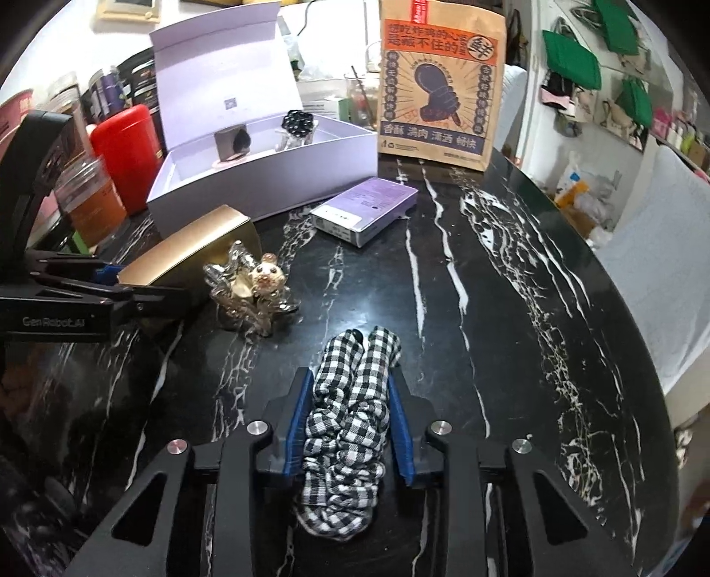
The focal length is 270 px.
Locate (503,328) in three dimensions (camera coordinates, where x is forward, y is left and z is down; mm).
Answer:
(147, -93, 15)

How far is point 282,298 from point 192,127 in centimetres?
36.1

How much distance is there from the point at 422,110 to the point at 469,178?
0.346ft

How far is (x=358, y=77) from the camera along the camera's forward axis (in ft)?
1.320

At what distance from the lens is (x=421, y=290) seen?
170 millimetres

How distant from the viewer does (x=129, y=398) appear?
12.1 cm

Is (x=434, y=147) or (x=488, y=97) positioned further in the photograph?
(x=434, y=147)

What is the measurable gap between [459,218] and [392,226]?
6.7 cm

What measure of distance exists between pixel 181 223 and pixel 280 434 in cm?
20.5

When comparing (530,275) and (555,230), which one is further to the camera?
(555,230)

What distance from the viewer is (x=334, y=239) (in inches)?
8.21

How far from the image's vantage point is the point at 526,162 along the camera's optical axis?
1507 millimetres

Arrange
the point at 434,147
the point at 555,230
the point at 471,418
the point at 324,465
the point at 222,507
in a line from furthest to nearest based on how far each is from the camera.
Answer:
the point at 434,147
the point at 555,230
the point at 471,418
the point at 324,465
the point at 222,507

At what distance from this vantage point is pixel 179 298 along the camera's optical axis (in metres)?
0.144

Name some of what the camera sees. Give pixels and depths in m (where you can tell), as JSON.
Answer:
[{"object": "brown paper bag", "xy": [439, 84], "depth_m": 0.240}, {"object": "lilac box", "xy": [266, 187], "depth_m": 0.216}, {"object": "red canister", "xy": [126, 155]}, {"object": "bear hair clip", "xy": [255, 289], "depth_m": 0.138}, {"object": "small purple box", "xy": [365, 213], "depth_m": 0.203}, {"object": "black-and-white checked scrunchie", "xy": [350, 426], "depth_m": 0.093}]

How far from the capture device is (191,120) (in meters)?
0.293

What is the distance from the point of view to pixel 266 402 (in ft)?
0.409

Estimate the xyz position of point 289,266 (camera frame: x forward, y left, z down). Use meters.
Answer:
(0.191, 0.043, -0.026)
